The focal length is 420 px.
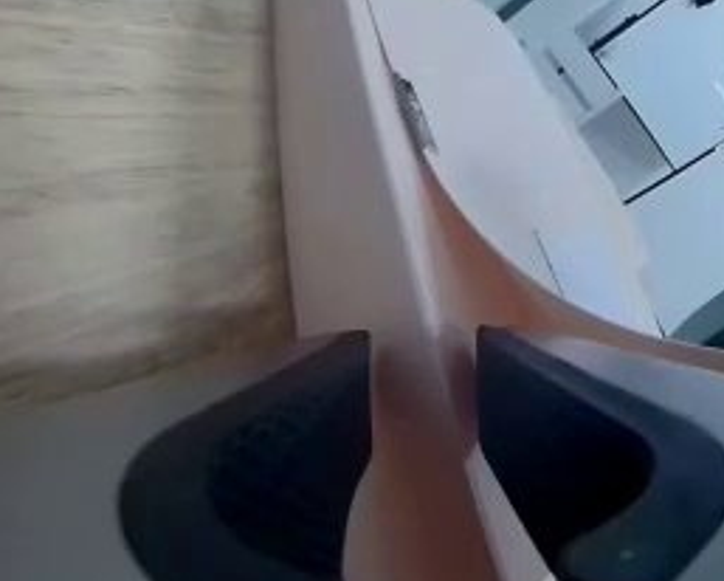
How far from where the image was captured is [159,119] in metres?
0.137

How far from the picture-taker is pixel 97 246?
0.373 ft

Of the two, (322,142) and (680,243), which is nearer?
(322,142)

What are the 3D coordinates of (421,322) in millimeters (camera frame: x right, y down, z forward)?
(16, 9, 121)

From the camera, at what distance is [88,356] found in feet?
0.345

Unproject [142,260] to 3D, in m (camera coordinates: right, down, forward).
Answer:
(-0.063, -0.005, 0.122)

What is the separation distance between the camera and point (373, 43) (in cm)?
13.6

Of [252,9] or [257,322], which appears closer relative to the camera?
[257,322]

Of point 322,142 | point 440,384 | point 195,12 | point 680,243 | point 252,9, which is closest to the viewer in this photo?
point 440,384

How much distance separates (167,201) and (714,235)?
11.898 feet

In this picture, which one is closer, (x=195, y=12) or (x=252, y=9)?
(x=195, y=12)

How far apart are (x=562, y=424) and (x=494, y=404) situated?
0.025m

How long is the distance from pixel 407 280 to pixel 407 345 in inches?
0.71

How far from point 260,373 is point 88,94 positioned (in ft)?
0.348

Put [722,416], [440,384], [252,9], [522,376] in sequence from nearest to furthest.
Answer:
[722,416] < [522,376] < [440,384] < [252,9]

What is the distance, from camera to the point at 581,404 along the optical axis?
0.073 m

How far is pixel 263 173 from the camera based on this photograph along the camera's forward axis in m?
0.162

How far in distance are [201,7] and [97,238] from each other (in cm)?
12.5

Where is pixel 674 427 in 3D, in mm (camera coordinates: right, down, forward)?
(47, 25, 59)

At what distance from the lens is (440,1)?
0.674ft

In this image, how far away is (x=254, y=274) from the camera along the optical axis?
14.6 centimetres

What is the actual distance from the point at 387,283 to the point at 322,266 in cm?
2.6

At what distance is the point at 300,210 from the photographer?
0.493 feet
